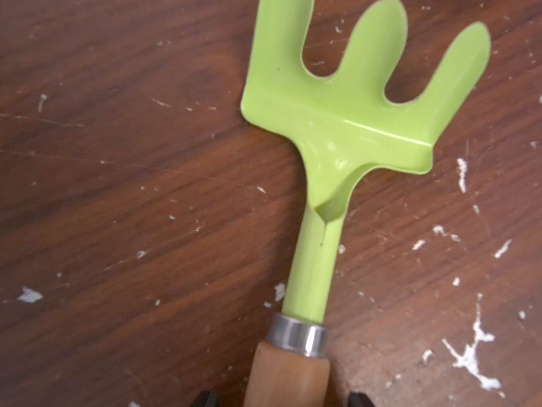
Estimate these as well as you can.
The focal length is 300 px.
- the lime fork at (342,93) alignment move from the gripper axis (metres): right 0.02, up 0.08
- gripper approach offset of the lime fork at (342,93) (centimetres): 5
